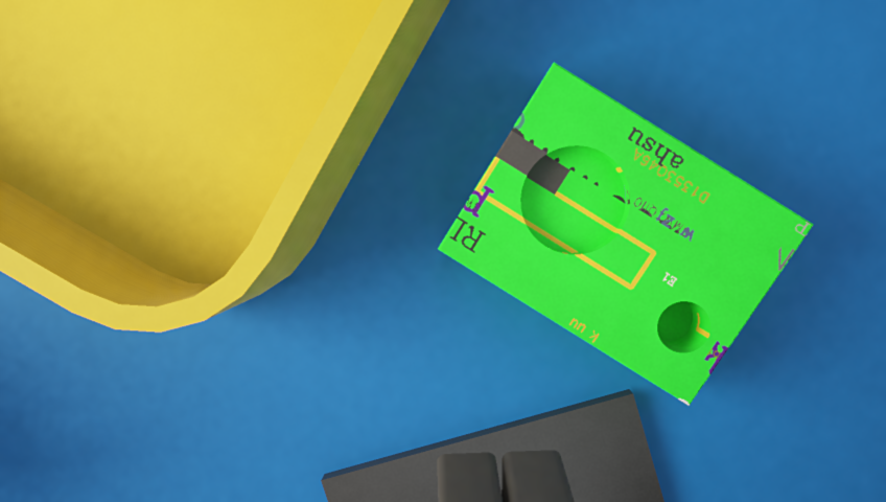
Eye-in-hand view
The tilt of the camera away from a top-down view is 6 degrees.
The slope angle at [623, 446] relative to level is 0 degrees.
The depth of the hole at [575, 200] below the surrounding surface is 0.5 cm.
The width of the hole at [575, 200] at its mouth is 2.7 cm.
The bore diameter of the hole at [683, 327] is 1.3 cm.
